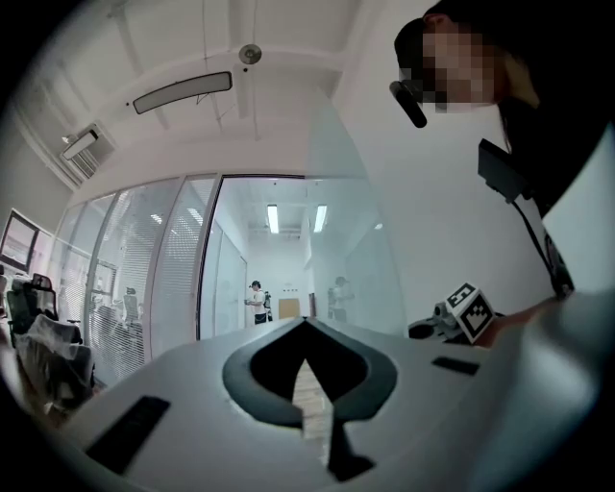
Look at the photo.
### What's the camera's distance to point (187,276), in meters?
~0.913 meters

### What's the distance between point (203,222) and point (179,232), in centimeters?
~23.9 centimeters

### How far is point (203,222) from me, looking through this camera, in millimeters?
~1072 millimeters

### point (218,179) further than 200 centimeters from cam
nope

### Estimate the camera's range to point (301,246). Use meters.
~4.886 meters

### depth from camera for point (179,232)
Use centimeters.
~100.9 centimeters

